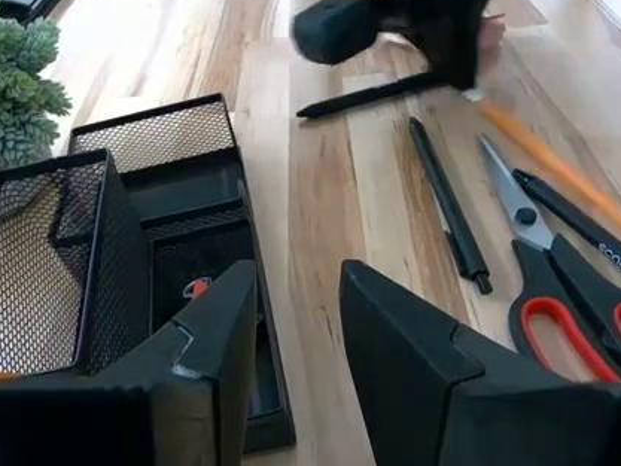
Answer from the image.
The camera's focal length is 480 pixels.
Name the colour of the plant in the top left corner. Green
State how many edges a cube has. A cube has twelve edges.
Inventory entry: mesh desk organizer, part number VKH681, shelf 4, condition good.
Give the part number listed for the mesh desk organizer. VKH681
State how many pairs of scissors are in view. There is one pair of scissors.
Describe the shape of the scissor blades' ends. Tapered to a point
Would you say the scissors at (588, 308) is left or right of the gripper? Right
